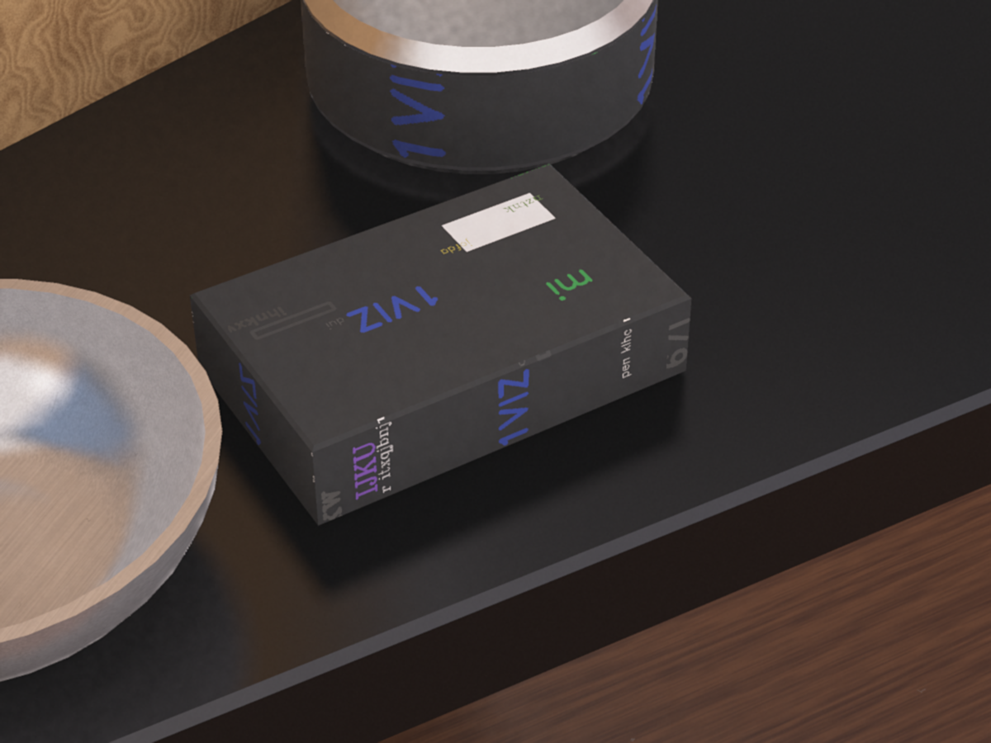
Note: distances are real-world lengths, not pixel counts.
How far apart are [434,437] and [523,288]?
0.128 ft

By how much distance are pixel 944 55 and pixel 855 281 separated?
0.095m

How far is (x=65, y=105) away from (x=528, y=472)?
0.165 metres

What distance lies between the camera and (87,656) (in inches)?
15.25

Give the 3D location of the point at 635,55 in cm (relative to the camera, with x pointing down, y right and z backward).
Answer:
(-7.3, 3.3, -49.4)

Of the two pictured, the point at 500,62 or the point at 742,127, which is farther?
the point at 742,127

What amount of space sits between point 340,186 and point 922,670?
3.658 ft

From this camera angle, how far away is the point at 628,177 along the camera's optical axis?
49.6 centimetres

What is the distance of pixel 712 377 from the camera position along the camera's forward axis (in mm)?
444

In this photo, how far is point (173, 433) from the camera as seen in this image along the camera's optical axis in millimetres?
406

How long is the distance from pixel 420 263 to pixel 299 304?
27mm

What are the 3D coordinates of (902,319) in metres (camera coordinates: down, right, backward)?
(-0.011, 0.087, -0.457)

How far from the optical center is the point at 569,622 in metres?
0.415

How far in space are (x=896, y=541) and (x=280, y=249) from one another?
1.206 m

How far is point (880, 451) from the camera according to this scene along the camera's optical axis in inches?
17.00

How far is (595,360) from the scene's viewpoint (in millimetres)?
426

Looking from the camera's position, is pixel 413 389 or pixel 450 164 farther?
pixel 450 164

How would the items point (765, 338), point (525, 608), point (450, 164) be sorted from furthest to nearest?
point (450, 164), point (765, 338), point (525, 608)

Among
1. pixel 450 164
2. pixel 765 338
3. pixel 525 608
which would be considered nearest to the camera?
pixel 525 608

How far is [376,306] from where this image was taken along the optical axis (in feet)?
1.404

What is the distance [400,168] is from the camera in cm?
49.8

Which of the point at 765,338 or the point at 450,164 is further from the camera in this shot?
the point at 450,164

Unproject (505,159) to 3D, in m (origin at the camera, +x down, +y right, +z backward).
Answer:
(-0.049, 0.002, -0.489)
